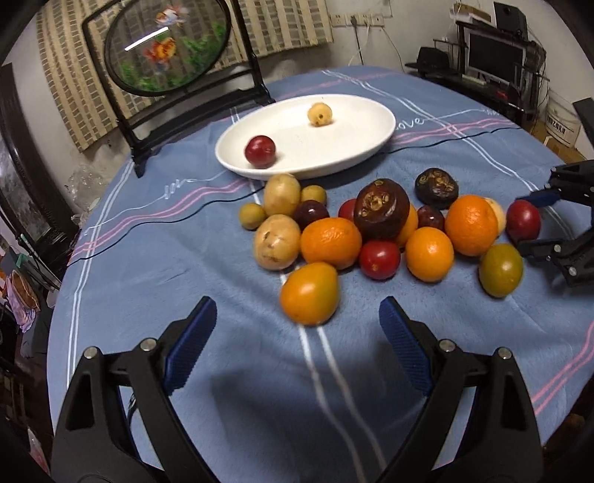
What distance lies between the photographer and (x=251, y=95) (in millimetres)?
462

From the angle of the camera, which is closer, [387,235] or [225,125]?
[387,235]

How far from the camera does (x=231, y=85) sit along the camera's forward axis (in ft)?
3.028

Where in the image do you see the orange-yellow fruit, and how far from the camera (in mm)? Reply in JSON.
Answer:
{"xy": [310, 293], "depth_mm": 132}

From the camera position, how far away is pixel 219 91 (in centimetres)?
93.0

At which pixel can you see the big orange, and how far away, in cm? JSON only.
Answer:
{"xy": [472, 224], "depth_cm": 12.2}

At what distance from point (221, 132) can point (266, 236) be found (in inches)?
13.85

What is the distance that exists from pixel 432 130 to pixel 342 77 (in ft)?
1.165

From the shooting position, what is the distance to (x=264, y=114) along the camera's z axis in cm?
36.2

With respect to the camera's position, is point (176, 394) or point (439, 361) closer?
point (439, 361)

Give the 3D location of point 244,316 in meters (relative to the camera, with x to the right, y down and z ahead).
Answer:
(-0.038, 0.060, 0.158)

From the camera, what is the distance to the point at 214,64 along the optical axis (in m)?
0.381

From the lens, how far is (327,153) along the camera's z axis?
273 mm

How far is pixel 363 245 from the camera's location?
15.7 centimetres

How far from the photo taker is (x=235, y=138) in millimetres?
325

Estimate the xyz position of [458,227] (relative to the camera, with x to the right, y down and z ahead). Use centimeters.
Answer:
(11.3, -0.5, 13.1)

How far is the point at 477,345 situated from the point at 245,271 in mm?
189

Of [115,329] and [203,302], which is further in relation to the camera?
[115,329]

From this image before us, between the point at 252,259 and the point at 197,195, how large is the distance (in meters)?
0.135
